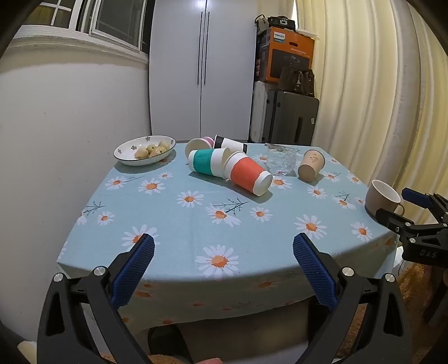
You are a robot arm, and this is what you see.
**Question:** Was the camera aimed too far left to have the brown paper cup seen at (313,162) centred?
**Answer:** Yes

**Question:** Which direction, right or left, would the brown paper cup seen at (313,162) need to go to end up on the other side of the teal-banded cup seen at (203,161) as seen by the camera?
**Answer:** Left

